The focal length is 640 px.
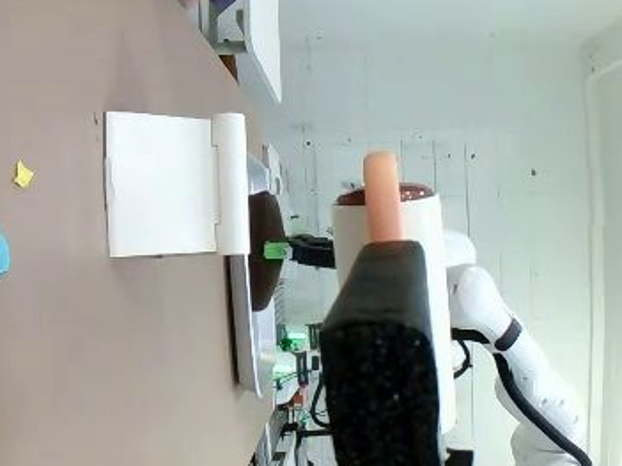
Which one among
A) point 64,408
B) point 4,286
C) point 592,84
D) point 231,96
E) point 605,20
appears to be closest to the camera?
point 4,286

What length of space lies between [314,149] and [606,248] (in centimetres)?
203.4

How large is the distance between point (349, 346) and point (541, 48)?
14.876ft

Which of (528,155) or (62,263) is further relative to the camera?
(528,155)

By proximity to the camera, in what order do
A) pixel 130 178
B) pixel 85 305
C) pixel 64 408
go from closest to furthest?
pixel 64 408 < pixel 85 305 < pixel 130 178

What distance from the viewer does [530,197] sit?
4120 mm

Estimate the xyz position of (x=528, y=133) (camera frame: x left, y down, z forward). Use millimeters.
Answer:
(-1453, -686, 4130)

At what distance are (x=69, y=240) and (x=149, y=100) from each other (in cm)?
21.4

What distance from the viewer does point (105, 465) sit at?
1.285ft

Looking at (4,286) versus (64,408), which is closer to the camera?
(4,286)

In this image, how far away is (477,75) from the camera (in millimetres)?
4178

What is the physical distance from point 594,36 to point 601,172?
0.93 m

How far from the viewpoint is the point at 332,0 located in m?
3.97

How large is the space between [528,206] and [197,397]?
3.81m

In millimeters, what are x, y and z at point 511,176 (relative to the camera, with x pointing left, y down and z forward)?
(-1327, -392, 4140)

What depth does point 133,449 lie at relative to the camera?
447 mm

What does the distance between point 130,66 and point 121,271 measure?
6.58 inches

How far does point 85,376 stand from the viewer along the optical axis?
14.84 inches

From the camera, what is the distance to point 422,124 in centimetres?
420.7

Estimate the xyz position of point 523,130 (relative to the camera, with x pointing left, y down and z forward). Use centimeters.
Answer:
(-141.8, -71.0, 413.6)

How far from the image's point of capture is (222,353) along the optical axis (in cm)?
81.2

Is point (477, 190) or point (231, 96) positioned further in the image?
point (477, 190)

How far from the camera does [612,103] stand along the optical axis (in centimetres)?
371.4
